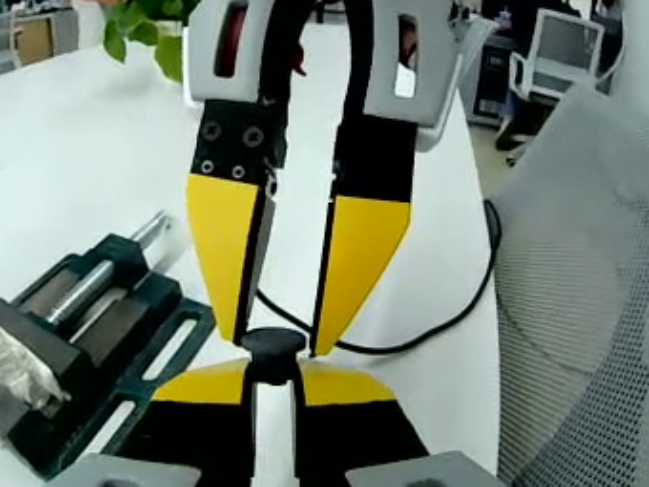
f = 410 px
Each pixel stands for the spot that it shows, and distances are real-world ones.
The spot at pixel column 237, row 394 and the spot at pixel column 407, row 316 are 200 millimeters apart.
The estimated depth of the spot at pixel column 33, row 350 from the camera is 156 millimeters.
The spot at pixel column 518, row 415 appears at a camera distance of 231 millimeters.
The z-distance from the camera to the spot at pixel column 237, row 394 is 92 millimeters.
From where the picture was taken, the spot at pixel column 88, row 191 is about 362 millimeters away.
